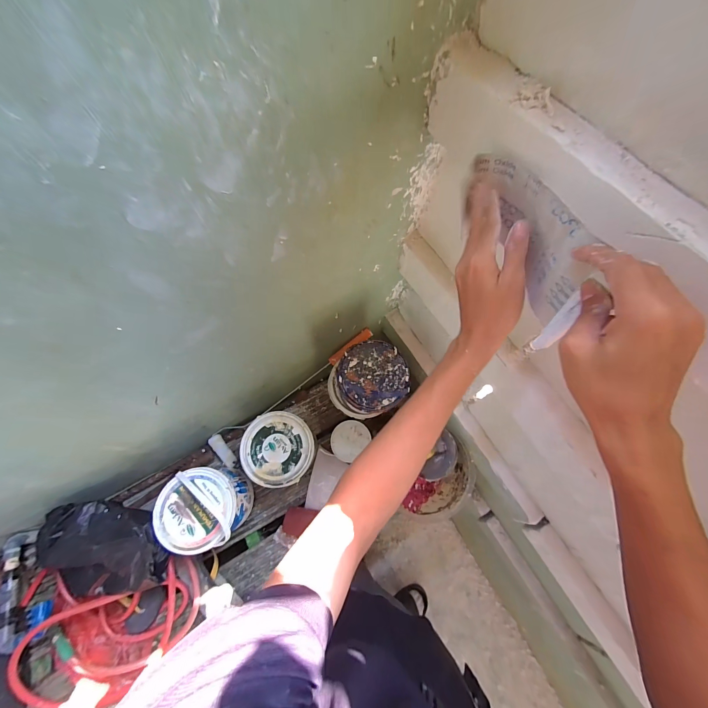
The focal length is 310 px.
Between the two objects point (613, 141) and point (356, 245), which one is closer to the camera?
point (613, 141)

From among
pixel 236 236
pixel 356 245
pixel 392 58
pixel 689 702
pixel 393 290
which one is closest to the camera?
pixel 689 702

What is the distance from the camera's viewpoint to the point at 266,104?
0.956 ft

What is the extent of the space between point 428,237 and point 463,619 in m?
1.445

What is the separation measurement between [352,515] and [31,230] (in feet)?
1.324

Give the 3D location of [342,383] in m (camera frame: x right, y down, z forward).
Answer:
(-0.024, 0.060, 0.635)

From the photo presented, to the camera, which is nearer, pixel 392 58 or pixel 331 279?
pixel 392 58

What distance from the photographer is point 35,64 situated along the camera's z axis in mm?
203

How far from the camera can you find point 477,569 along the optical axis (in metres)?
1.277

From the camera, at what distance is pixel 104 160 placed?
264 millimetres

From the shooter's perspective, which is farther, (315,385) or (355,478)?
(315,385)

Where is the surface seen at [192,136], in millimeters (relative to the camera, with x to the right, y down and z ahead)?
(-148, -200, 283)

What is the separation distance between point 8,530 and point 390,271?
109.9 centimetres

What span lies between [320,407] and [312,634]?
77.9 centimetres

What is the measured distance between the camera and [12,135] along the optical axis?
0.223 m

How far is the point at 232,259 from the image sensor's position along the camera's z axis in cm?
43.2

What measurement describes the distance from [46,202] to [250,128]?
0.190 m

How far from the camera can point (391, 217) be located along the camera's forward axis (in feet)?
1.704

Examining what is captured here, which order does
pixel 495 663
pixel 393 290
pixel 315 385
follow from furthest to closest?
pixel 495 663
pixel 315 385
pixel 393 290

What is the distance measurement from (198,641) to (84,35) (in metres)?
0.400

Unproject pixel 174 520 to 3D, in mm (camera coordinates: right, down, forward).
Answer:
(-408, 378, 699)

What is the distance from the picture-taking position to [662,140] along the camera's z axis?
24.7 centimetres

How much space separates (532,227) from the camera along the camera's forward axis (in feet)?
1.053
